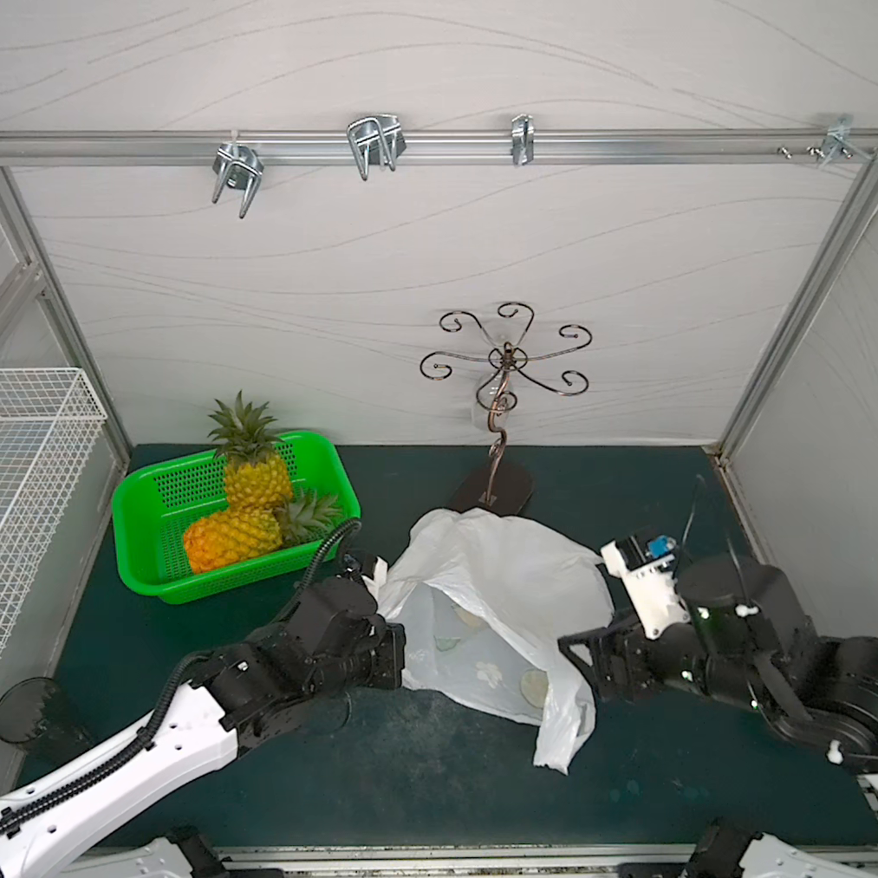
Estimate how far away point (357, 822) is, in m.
0.815
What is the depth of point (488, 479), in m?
1.097
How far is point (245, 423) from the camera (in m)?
0.970
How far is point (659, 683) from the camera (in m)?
0.557
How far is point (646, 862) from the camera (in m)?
0.776
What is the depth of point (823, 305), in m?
1.001
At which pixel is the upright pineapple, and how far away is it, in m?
(258, 479), 1.022 m
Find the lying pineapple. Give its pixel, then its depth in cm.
(215, 540), 96.6 cm
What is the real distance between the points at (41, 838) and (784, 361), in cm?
120.9
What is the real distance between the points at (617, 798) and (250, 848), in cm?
48.2
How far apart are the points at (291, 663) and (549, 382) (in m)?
0.532
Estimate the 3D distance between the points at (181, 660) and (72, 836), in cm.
14.3
